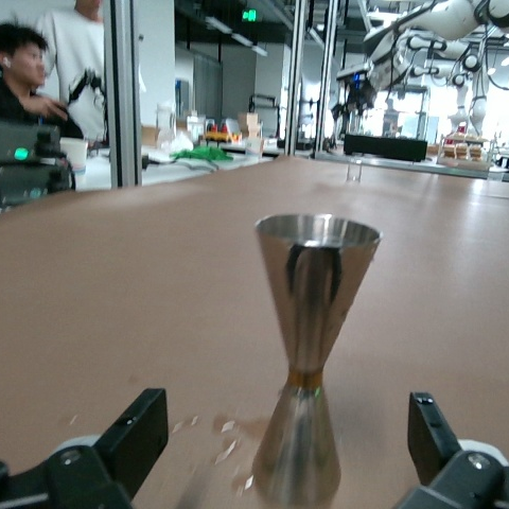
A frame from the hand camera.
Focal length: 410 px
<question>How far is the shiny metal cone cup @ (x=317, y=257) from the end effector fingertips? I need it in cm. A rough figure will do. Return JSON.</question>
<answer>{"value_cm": 7}</answer>
